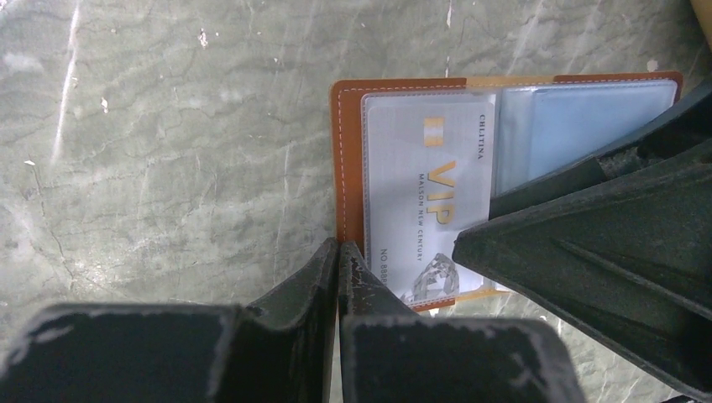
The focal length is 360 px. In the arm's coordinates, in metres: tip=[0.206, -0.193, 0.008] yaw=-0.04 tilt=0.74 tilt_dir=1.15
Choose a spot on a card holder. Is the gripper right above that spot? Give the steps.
Card holder: at (552, 126)
Spot straight below the gripper: (337, 243)
Offset right in the picture ≈ 0.083 m
Offset up in the picture ≈ 0.050 m
Picture right, in the arm's axes = (cos(yaw), sin(yaw)) = (cos(-0.04), sin(-0.04)) = (0.999, -0.040)
Picture up, in the arm's axes = (-sin(yaw), cos(yaw)) = (0.040, 0.999)
Move = offset right × picture right + offset up × picture up = 0.083 × (0.999, -0.040) + 0.050 × (0.040, 0.999) = (0.085, 0.047) m
Goal = tip + move = (0.206, -0.193) + (0.085, 0.047) = (0.291, -0.146) m
Distance to move = √(0.085² + 0.047²) = 0.097 m
Lined up (within 0.02 m)? 0.097 ≥ 0.02, so no
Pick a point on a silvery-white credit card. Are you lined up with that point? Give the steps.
Silvery-white credit card: at (428, 130)
Spot straight below the gripper: (337, 243)
Offset right in the picture ≈ 0.033 m
Offset up in the picture ≈ 0.047 m
Picture right, in the arm's axes = (cos(yaw), sin(yaw)) = (cos(-0.04), sin(-0.04)) = (0.999, -0.040)
Picture up, in the arm's axes = (-sin(yaw), cos(yaw)) = (0.040, 0.999)
Move = offset right × picture right + offset up × picture up = 0.033 × (0.999, -0.040) + 0.047 × (0.040, 0.999) = (0.035, 0.046) m
Goal = tip + move = (0.206, -0.193) + (0.035, 0.046) = (0.241, -0.147) m
Distance to move = √(0.035² + 0.046²) = 0.058 m
Lined up (within 0.02 m)? 0.058 ≥ 0.02, so no
